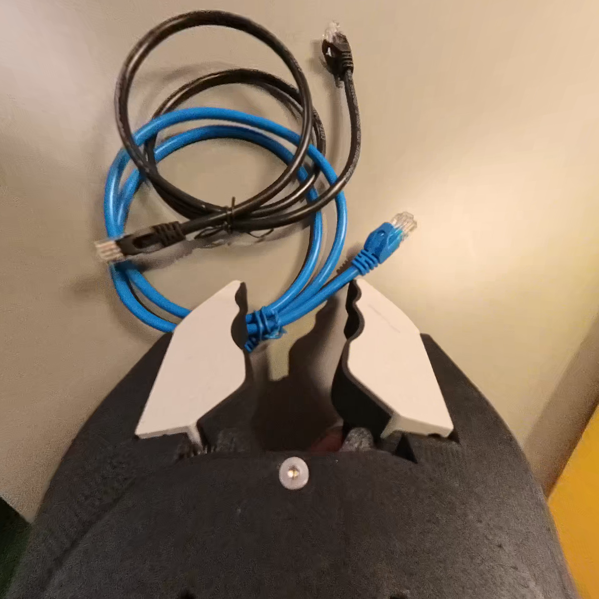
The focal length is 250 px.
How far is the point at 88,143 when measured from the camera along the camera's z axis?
15.8 centimetres

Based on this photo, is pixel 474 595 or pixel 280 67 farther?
pixel 280 67

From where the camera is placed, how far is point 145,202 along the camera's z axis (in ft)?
0.509

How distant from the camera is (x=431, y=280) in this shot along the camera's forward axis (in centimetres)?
15.9

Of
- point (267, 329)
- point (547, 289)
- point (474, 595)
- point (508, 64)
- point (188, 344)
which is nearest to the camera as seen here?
point (474, 595)

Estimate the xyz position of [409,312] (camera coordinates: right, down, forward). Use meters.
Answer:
(0.068, 0.008, 0.155)

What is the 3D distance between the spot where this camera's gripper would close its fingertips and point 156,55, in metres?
0.186

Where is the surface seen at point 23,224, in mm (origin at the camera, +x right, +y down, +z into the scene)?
(-163, -44, 148)

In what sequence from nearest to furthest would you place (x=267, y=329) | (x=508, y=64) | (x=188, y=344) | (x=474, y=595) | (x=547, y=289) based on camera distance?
(x=474, y=595), (x=188, y=344), (x=267, y=329), (x=547, y=289), (x=508, y=64)

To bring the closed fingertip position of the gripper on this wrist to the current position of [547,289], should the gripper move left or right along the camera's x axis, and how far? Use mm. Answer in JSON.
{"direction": "right", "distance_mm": 162}

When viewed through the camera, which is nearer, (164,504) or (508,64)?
(164,504)

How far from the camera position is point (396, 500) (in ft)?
0.151

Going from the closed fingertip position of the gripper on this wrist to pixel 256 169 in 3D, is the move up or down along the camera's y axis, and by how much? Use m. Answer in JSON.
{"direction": "up", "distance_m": 0.076}

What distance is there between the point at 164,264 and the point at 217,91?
0.124 m

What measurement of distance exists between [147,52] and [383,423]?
216 mm

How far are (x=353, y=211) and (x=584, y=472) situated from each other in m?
0.192

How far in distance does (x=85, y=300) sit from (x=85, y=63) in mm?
159

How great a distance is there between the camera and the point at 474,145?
176mm

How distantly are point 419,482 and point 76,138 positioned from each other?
23.9 cm

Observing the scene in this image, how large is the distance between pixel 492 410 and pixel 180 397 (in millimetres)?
83

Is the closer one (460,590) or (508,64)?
(460,590)

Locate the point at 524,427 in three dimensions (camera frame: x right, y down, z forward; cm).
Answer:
(13.3, 7.6, 14.9)

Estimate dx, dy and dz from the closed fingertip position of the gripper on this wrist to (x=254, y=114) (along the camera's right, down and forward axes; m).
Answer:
(-0.029, -0.116, 0.024)

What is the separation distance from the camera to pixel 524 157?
17.7 cm

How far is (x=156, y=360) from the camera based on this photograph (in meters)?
0.079

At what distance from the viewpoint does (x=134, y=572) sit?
1.52 inches

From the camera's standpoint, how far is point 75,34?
0.553 feet
